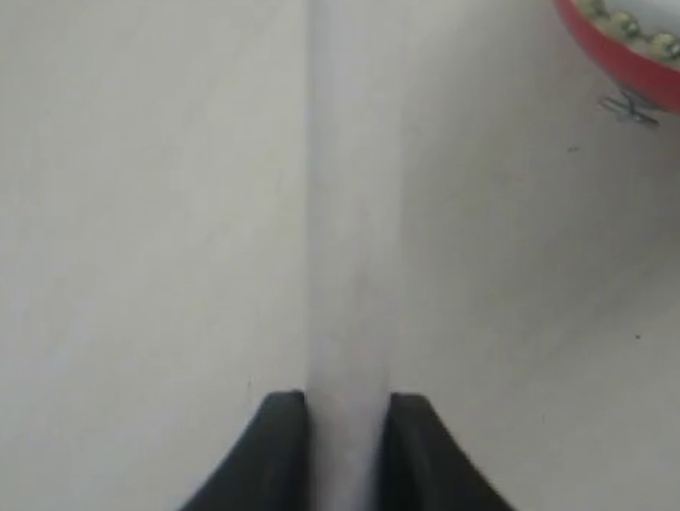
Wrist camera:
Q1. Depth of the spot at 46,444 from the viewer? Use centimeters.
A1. Somewhere near 49.8 cm.

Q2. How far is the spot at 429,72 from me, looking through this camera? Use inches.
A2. Somewhere near 12.9 in.

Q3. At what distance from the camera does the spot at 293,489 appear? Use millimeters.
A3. I'd estimate 91 mm.

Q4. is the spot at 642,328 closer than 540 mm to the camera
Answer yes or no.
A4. yes

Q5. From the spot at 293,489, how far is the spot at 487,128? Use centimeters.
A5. 24.7 cm or so.

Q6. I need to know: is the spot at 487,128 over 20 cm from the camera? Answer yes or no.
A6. yes

